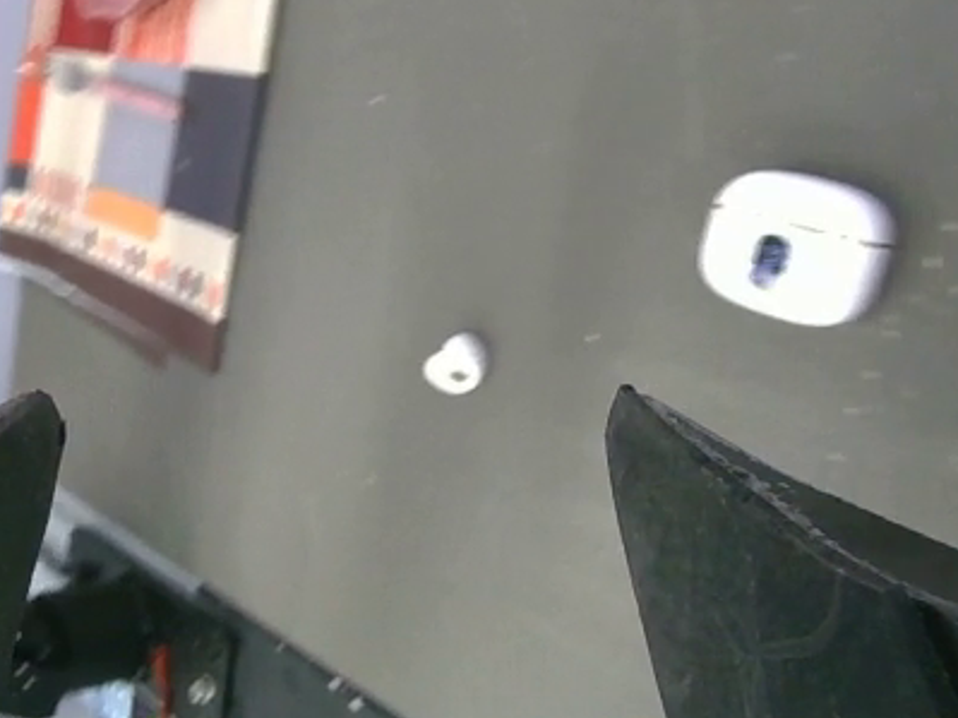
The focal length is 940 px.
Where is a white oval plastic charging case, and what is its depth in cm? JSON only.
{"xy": [798, 243], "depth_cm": 28.6}
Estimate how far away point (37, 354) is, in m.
0.740
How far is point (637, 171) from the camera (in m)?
0.355
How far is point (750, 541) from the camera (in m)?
0.097
